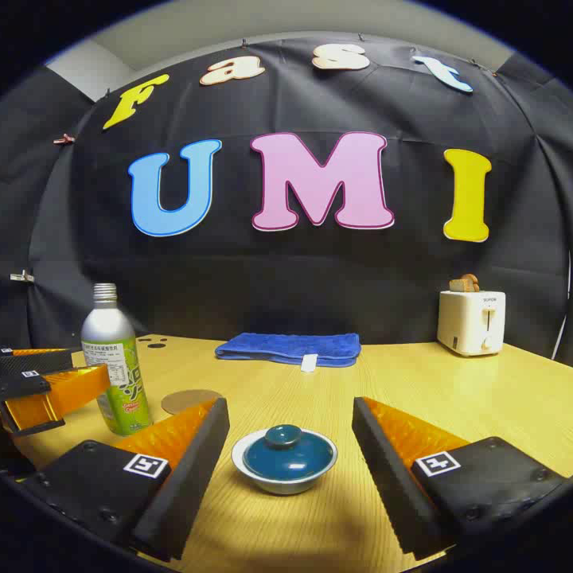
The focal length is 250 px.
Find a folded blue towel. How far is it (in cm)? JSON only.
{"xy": [289, 348], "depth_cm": 62.4}
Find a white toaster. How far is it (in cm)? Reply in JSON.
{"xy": [471, 321], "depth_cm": 47.1}
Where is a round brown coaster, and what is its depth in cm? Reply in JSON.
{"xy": [189, 399], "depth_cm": 33.7}
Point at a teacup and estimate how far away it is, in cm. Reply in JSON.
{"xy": [284, 459], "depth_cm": 12.9}
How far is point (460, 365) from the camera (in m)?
0.44
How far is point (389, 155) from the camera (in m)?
0.56
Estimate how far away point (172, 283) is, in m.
0.72
